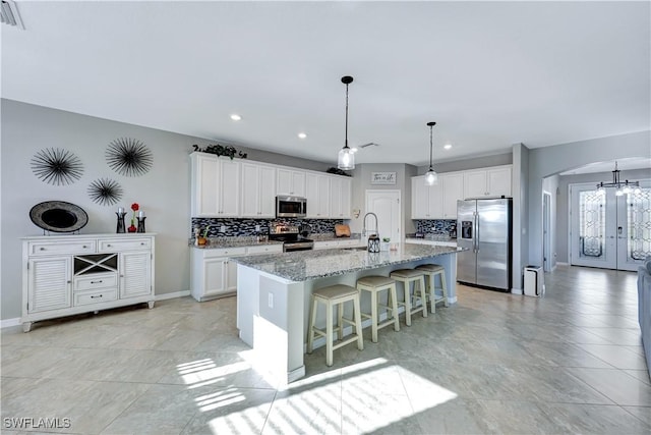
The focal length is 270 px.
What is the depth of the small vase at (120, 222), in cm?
372.9
